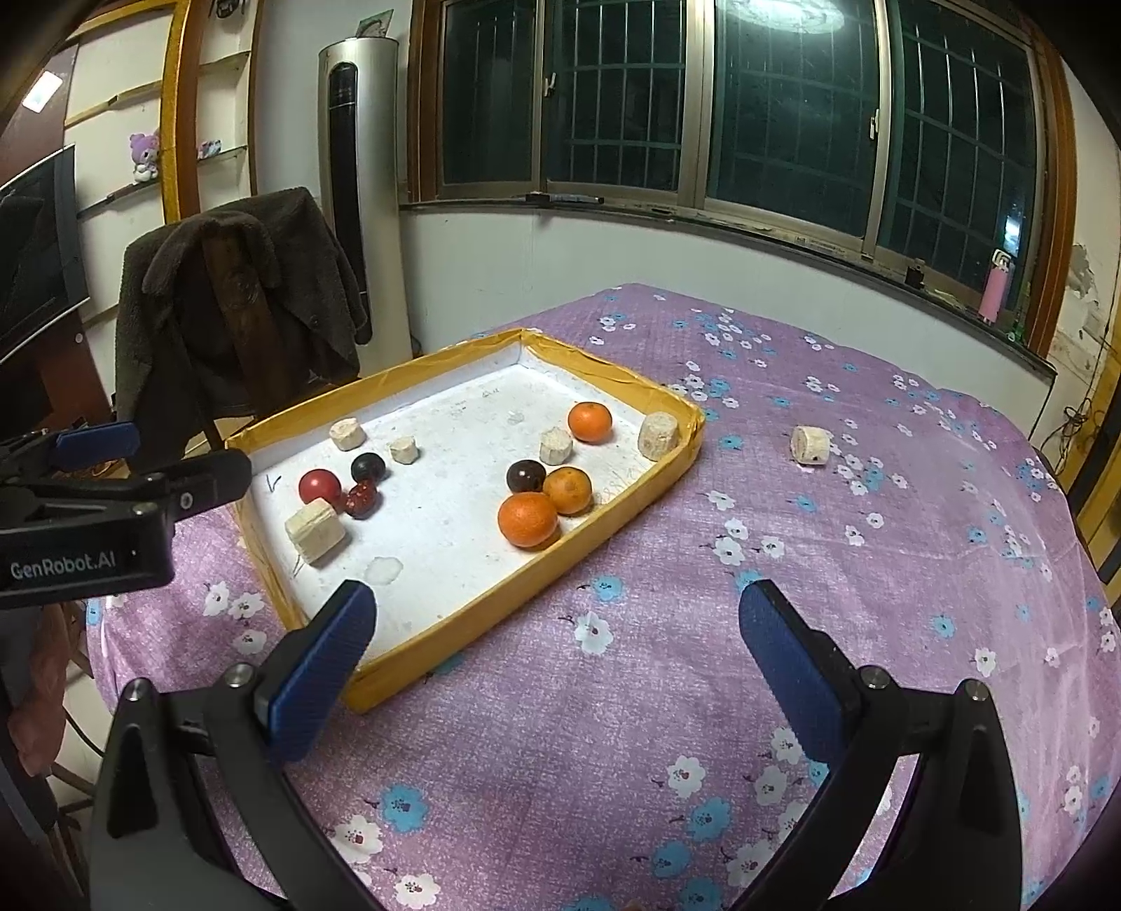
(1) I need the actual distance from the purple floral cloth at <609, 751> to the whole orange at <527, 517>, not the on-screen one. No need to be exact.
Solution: About 0.13 meters
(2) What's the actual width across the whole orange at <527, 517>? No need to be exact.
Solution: About 0.03 meters
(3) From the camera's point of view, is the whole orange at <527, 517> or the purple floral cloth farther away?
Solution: The whole orange
